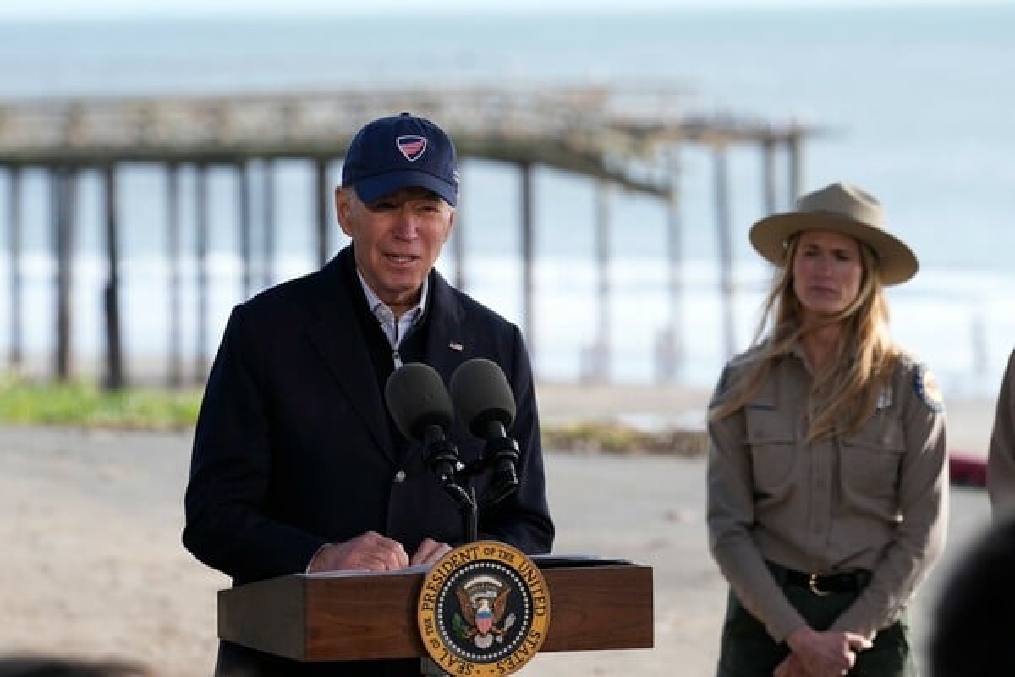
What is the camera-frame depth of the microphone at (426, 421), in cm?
718.4
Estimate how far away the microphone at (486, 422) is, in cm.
727.7
